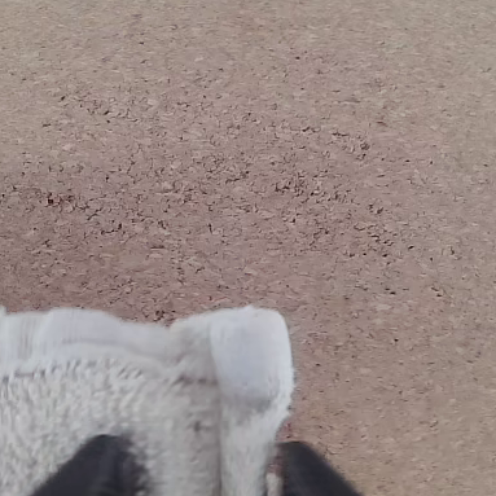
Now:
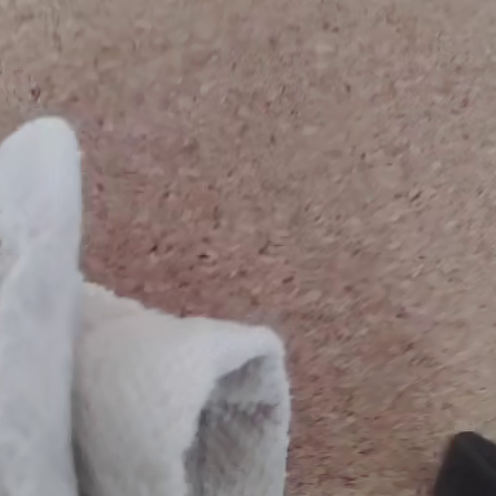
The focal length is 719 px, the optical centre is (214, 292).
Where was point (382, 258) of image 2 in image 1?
[406, 467]
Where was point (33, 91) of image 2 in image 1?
[158, 314]
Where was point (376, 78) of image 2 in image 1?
[415, 335]
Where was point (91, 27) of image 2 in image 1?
[208, 271]
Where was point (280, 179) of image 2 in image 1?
[339, 406]
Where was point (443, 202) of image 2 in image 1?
[453, 429]
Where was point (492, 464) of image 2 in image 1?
on the gripper
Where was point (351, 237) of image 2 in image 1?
[385, 451]
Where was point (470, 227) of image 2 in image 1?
[471, 447]
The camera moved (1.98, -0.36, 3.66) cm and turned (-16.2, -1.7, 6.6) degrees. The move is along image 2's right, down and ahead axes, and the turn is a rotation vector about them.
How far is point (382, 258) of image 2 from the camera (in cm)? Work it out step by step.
Same point in image 1: (406, 467)
Lens distortion: too large to triangulate
Estimated depth ~ 10.3 cm
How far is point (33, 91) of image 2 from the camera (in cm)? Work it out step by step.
Same point in image 1: (158, 314)
Lens distortion: too large to triangulate
Estimated depth ~ 10.7 cm
